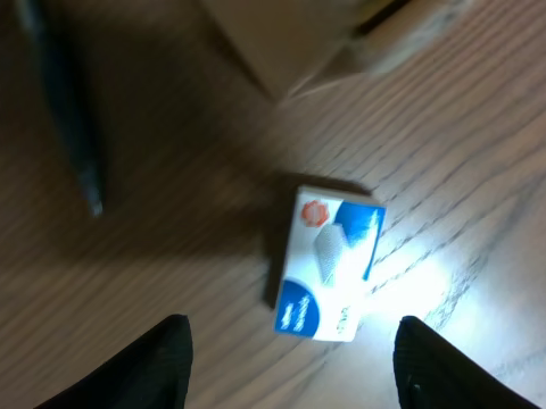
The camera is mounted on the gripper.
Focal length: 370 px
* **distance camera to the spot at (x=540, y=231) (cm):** 14
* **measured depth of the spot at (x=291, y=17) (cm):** 12
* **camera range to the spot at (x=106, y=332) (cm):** 14
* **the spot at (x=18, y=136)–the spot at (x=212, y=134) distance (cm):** 6
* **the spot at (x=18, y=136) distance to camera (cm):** 13
